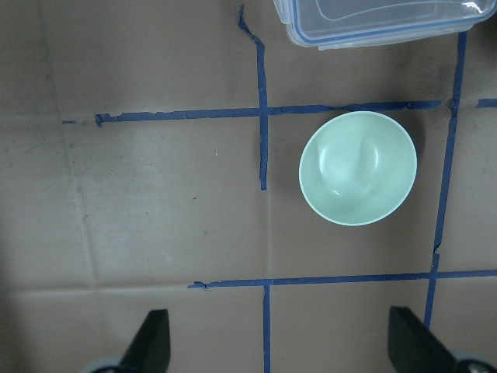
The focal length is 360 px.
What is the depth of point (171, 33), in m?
0.41
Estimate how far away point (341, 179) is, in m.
0.46
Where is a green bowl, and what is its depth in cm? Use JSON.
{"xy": [358, 167], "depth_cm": 45.4}
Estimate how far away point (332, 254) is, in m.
0.49
